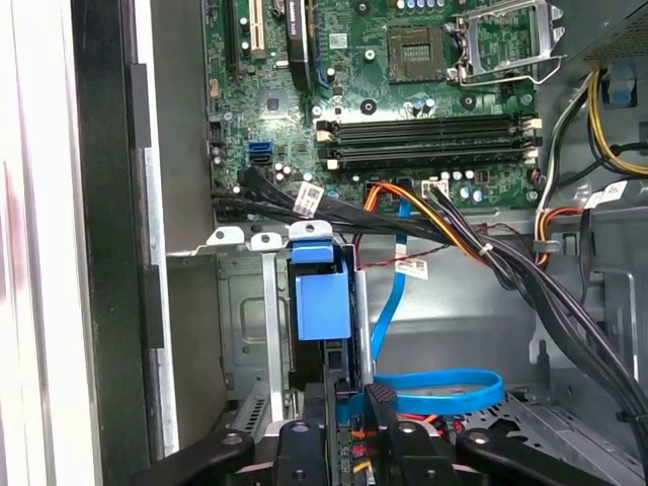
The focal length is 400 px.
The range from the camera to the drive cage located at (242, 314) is 0.32 metres.
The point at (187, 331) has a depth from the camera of 0.23 metres.
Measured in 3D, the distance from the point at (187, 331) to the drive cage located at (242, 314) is 0.09 metres.
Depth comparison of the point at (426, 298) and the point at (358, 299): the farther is the point at (426, 298).
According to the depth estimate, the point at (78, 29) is 0.14 metres from the camera.
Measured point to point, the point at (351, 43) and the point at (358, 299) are 0.22 metres apart.
